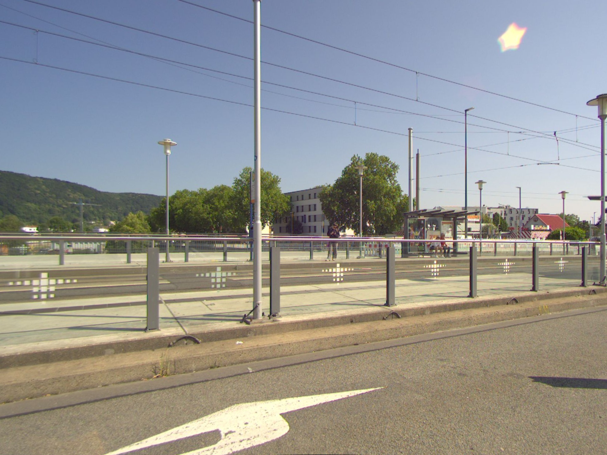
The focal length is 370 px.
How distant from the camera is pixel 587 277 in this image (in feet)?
31.3

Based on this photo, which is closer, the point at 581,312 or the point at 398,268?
the point at 581,312

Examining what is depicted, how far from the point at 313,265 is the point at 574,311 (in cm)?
862

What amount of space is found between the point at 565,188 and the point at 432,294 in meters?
26.3

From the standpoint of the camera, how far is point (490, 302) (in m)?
6.67

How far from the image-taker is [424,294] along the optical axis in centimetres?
658

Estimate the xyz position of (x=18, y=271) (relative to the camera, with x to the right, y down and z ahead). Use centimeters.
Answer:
(-765, 114, 1047)

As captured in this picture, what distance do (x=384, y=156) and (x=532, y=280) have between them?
73554 millimetres

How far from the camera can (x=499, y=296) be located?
6.86 m

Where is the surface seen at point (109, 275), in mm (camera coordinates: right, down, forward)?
(-5276, 1256, 10491)

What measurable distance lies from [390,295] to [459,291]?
194cm

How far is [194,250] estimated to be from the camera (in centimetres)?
2508

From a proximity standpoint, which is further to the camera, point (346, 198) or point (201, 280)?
point (346, 198)

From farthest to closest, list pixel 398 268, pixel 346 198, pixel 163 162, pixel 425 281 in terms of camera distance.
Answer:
pixel 346 198, pixel 163 162, pixel 398 268, pixel 425 281

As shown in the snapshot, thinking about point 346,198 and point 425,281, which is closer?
point 425,281

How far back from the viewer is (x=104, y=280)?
9.50 m

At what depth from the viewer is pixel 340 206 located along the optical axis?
78.8 meters

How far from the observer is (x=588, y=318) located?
6.24m

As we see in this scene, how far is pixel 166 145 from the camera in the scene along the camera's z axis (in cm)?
1462

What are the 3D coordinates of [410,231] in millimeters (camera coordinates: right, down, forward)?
(5666, 201, 19476)

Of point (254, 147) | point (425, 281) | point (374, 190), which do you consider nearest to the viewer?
point (254, 147)

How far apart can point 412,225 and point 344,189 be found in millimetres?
56970

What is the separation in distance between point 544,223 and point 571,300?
7576 cm
